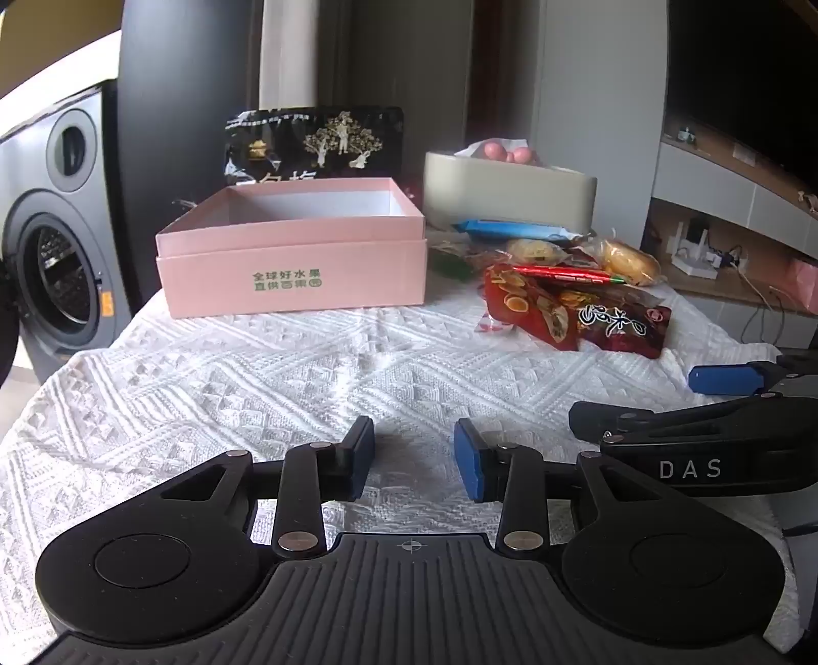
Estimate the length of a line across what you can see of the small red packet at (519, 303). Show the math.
Real size ~ 7.9 cm
Edge pixels: (484, 280), (577, 342)
Apparent size = sqrt((577 - 484)**2 + (342 - 280)**2) = 112 px
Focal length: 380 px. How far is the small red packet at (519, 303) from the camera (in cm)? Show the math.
Distance = focal length * real size / apparent size = 380 * 7.9 / 112 = 26.8 cm
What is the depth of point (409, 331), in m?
0.26
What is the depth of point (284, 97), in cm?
47.0
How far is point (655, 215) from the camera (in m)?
1.32
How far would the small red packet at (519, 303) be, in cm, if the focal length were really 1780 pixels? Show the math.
Distance = focal length * real size / apparent size = 1780 * 7.9 / 112 = 125.6 cm
